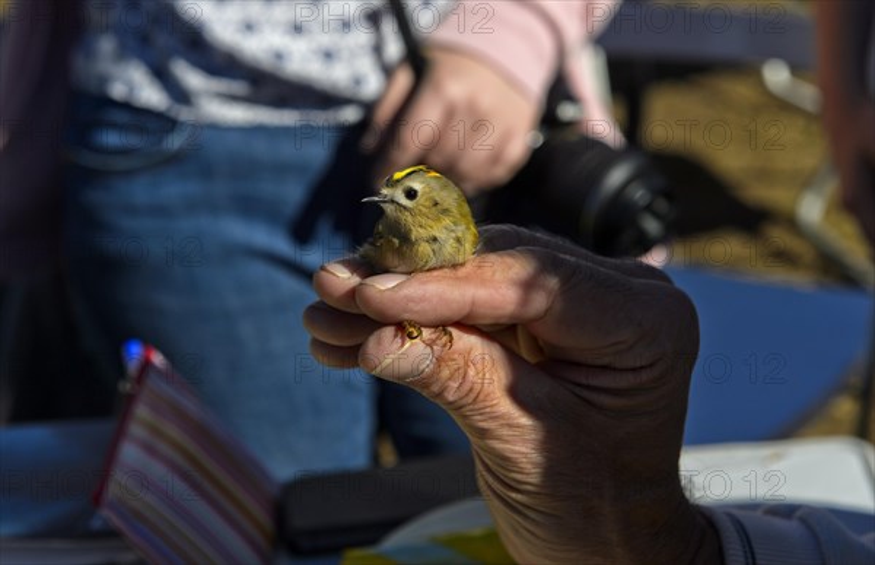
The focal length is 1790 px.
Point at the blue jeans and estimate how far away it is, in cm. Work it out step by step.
Pixel: (232, 276)
Endpoints: (83, 98), (404, 454)
Apparent size = √((404 − 83)² + (454 − 98)²) = 479 px
True size ≈ 25.5 cm
Depth = focal length × true size / apparent size = 1790 × 25.5 / 479 = 95.3 cm
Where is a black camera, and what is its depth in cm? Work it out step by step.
Pixel: (586, 191)
Endpoints: (519, 171), (674, 218)
Apparent size = √((674 − 519)² + (218 − 171)²) = 162 px
True size ≈ 8.7 cm
Depth = focal length × true size / apparent size = 1790 × 8.7 / 162 = 96.1 cm
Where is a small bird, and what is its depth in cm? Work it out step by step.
Pixel: (420, 228)
Endpoints: (413, 339), (423, 165)
Apparent size = √((423 − 413)² + (339 − 165)²) = 174 px
True size ≈ 6.7 cm
Depth = focal length × true size / apparent size = 1790 × 6.7 / 174 = 68.9 cm
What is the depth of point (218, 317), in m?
0.955
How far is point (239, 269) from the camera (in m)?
0.949
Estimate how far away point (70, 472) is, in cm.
89.2
